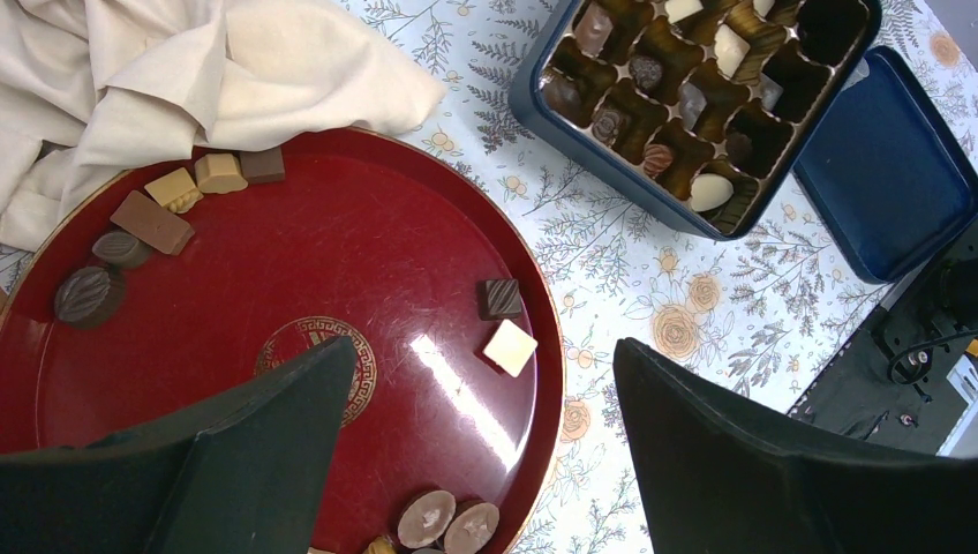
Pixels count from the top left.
Which is further off, the red plate or the blue lid? Return JSON.

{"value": "blue lid"}

how wide would u say the cream square @ (511, 346) is
Give it in centimeters. Return JSON.

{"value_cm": 2.7}

I'd like to know the distance between the blue lid @ (885, 172) and the red plate @ (347, 251). Give it in centimeters. Return JSON.

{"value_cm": 48.5}

Could you estimate how far the cream square @ (511, 346) is from the camera, in centimeters? Return JSON.

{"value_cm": 31.3}

